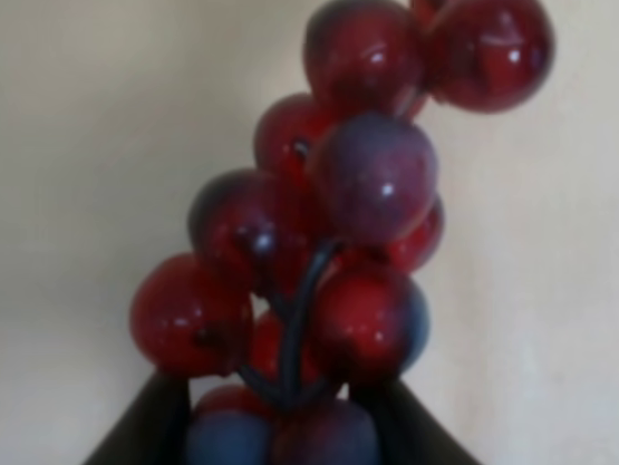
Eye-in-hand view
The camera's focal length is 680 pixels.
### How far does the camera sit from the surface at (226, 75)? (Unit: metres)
0.187 m

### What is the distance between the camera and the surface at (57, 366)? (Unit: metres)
0.197 m

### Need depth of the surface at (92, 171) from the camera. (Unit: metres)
0.191 m

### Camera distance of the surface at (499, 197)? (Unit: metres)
0.186 m

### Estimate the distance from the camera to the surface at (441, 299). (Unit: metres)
0.190 m

